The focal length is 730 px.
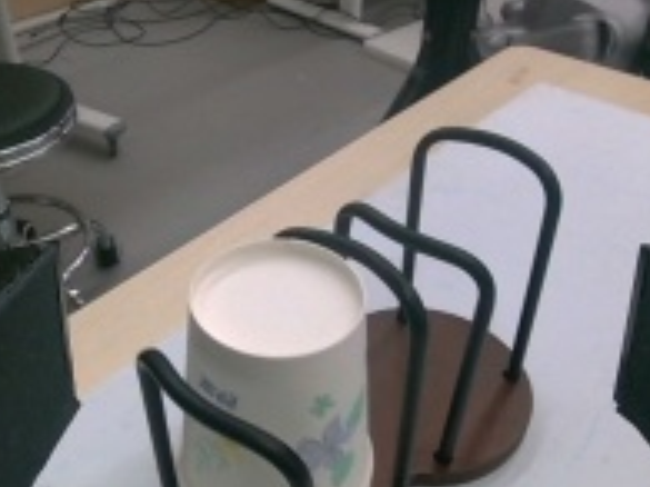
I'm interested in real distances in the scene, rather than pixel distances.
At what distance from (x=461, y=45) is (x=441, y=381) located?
121.8cm

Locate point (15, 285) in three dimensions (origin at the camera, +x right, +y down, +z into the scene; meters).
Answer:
(-0.038, 0.005, 0.087)

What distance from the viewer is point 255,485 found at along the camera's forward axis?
226 mm

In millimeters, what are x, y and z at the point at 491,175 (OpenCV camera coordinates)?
(120, -49, 536)

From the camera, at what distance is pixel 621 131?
59.4cm

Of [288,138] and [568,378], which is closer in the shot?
[568,378]

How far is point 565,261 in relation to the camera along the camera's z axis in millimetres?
459

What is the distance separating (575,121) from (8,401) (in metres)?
0.587

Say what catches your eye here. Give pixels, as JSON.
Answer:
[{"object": "dark two-ring holder", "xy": [448, 415]}]

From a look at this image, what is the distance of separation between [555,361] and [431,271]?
3.66 inches

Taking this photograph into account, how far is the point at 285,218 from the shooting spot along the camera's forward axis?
20.55 inches

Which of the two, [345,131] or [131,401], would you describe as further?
[345,131]

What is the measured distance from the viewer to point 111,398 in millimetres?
357

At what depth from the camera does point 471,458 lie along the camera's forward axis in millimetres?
325

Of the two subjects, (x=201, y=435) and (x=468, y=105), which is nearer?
(x=201, y=435)

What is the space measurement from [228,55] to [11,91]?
117.2 cm

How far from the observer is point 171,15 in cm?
244.8

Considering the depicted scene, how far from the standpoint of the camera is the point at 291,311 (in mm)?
211
